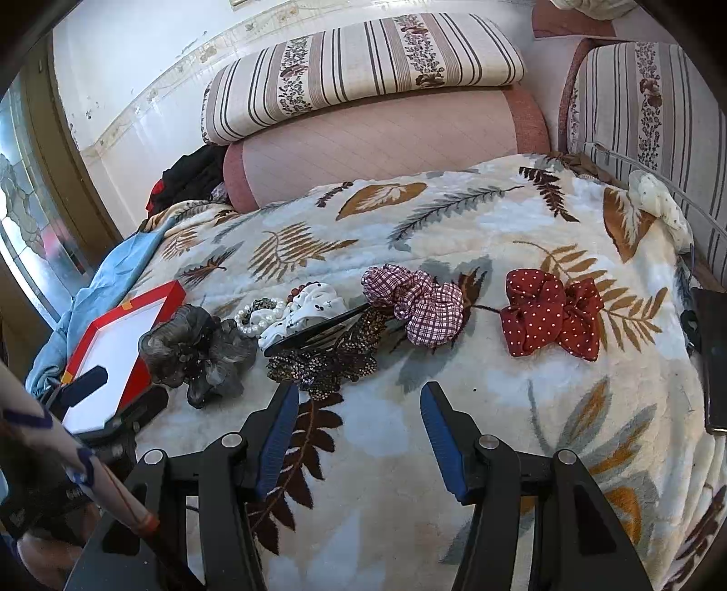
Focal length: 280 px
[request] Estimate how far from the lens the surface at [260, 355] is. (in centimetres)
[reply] 25.0cm
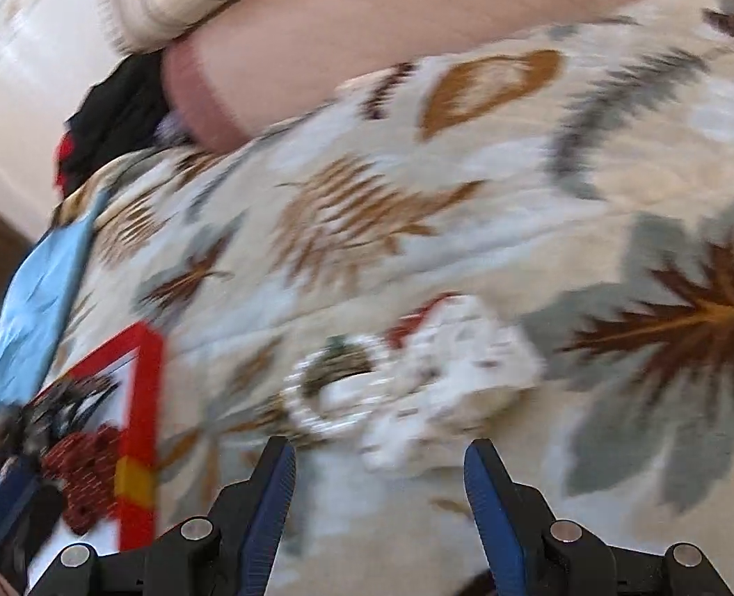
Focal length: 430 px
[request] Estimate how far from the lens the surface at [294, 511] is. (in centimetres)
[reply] 19.3cm
